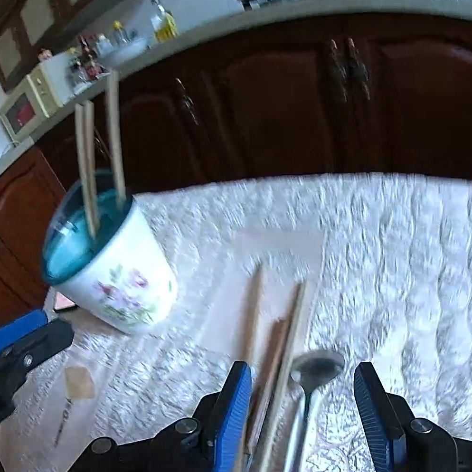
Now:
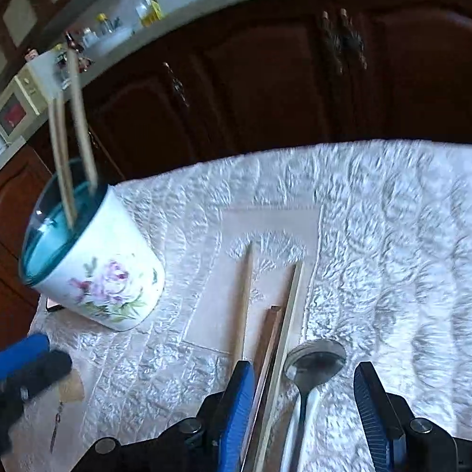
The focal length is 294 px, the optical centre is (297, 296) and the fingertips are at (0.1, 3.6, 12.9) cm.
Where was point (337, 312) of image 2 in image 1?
[337, 325]
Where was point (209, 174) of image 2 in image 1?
[224, 195]
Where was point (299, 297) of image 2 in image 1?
[304, 311]
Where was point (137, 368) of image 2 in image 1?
[151, 369]
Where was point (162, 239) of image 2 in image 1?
[175, 251]
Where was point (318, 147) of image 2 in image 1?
[324, 178]
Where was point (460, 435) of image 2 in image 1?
[453, 434]
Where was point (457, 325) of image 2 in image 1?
[441, 338]
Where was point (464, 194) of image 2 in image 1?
[452, 225]
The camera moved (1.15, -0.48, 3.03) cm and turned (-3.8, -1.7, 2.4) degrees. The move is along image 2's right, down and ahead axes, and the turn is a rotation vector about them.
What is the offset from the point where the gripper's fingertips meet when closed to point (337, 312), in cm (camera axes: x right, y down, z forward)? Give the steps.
Same point in image 1: (337, 325)
Lens distortion: too large to triangulate
Estimated depth: about 20.7 cm
Right of the camera = (x - centre x) * depth / focal length = (337 - 297) * 20.7 / 294 = 2.8 cm
Down from the camera = (y - centre y) * depth / focal length = (312 - 296) * 20.7 / 294 = 1.1 cm
Offset = (right, down, depth) - fingertips = (2.8, 1.1, 20.7) - (0.1, 3.6, 12.9) = (2.7, -2.5, 7.8) cm
Between the fingers? no
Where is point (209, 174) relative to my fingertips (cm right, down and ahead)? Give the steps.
Same point in image 1: (224, 195)
Lens distortion: too large to triangulate
Estimated depth: about 26.5 cm
Right of the camera: about -8.8 cm
Down from the camera: about -12.2 cm
Offset = (right, down, depth) - fingertips = (-8.8, -12.2, 26.5) - (0.1, 3.6, 12.9) = (-8.9, -15.8, 13.6) cm
Between the fingers? no
